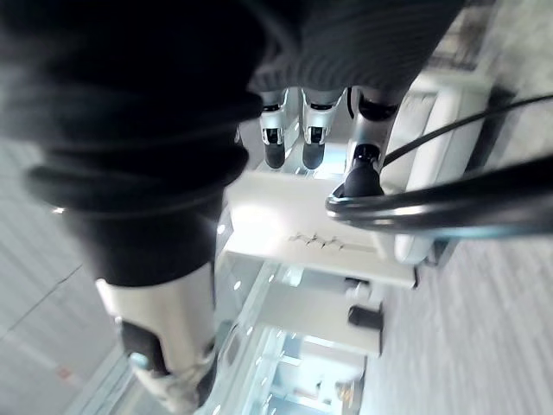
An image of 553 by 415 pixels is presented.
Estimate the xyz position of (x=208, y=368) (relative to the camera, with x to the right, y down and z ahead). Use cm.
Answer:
(-1.9, 4.6, 8.0)

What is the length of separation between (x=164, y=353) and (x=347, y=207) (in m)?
0.062

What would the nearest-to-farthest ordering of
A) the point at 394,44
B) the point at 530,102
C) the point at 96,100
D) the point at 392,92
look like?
the point at 96,100, the point at 394,44, the point at 392,92, the point at 530,102

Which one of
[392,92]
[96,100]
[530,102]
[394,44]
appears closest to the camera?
[96,100]

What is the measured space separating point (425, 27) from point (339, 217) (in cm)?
5.0

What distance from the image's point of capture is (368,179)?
99 mm

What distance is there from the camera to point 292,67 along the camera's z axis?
0.068 meters

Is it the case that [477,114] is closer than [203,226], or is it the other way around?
[203,226]

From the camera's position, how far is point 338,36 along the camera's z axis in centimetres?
6.1

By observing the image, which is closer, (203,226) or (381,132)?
(203,226)

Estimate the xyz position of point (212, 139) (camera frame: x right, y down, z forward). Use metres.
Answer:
(-0.012, -0.016, 0.054)

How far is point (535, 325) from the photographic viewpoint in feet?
0.492

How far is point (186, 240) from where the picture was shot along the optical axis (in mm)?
60

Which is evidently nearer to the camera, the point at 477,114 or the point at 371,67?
the point at 371,67

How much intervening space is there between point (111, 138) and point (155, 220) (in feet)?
0.058

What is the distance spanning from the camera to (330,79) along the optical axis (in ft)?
0.246

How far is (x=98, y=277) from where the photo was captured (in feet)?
0.201

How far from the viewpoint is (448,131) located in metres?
0.250

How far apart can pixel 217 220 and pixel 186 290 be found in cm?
1.9

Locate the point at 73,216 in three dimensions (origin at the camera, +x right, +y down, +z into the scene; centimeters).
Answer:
(-4.0, 0.0, 5.3)

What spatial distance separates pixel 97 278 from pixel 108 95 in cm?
4.2

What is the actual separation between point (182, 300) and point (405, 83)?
0.091 meters

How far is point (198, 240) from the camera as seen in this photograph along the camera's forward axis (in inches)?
2.44
